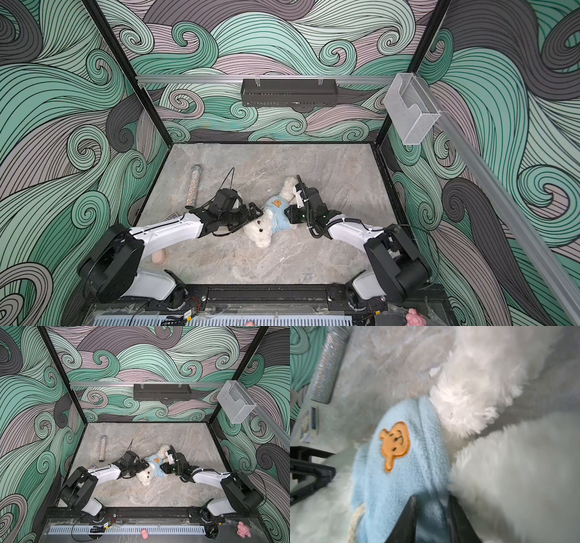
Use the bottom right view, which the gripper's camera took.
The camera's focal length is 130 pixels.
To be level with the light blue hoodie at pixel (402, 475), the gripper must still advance 1.2 centimeters.
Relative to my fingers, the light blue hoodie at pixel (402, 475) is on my left.
